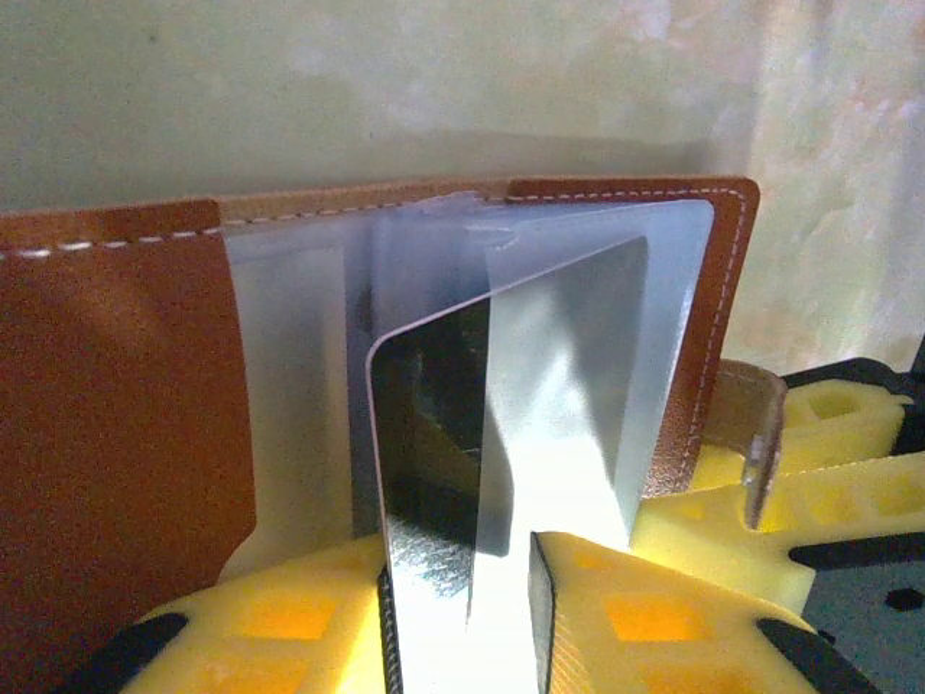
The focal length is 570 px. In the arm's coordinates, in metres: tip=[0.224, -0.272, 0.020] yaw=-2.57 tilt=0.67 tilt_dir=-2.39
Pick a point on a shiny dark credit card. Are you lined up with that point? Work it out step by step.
Shiny dark credit card: at (435, 435)
Going straight down, the gripper lands at: (469, 524)
Gap right in the image ≈ -0.009 m
Gap up in the image ≈ 0.023 m
Image right, in the arm's axes = (cos(yaw), sin(yaw)) = (cos(-2.57), sin(-2.57)) = (-0.841, -0.541)
Image up, in the arm's axes = (-sin(yaw), cos(yaw)) = (0.541, -0.841)
Move = gap right · image right + gap up · image up = -0.009 · (-0.841, -0.541) + 0.023 · (0.541, -0.841) = (0.020, -0.014) m
Goal = tip + move = (0.224, -0.272) + (0.020, -0.014) = (0.244, -0.286) m
Length of the move = √(0.020² + (-0.014)²) = 0.024 m
Lined up (within 0.02 m)? 0.024 ≥ 0.02, so no
